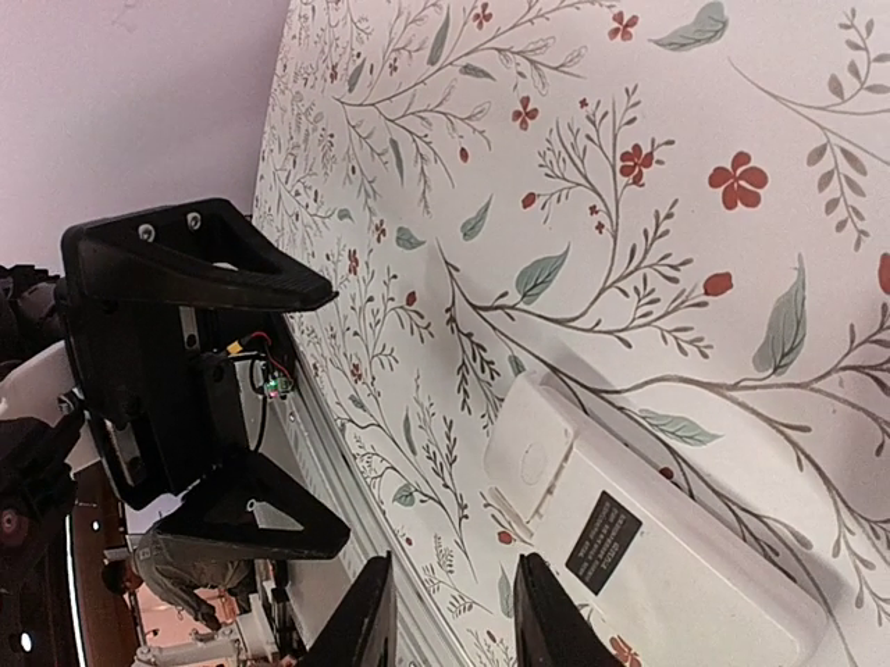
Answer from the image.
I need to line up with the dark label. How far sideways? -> Right: 49 mm.
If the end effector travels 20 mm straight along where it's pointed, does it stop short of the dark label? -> Yes.
